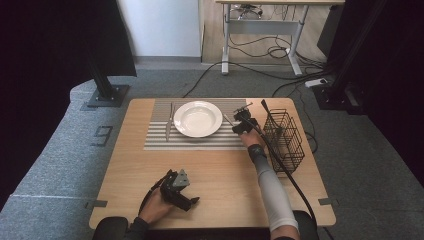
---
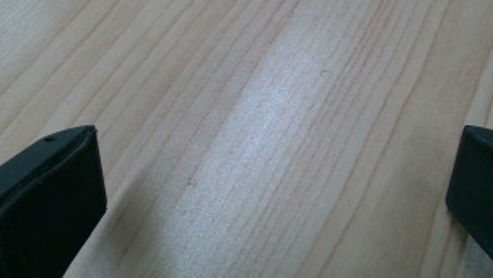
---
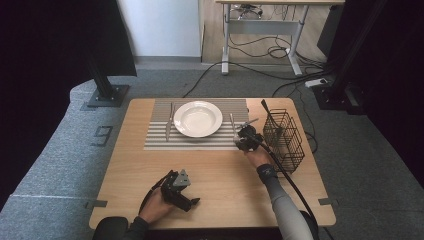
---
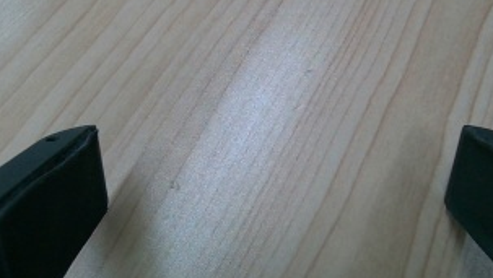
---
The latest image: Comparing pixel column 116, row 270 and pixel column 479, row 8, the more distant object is pixel column 479, row 8.
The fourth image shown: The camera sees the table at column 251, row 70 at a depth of 11.8 cm.
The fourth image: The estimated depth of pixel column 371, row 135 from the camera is 10.6 cm.
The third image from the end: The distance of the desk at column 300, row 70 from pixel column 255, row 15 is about 2.9 cm.
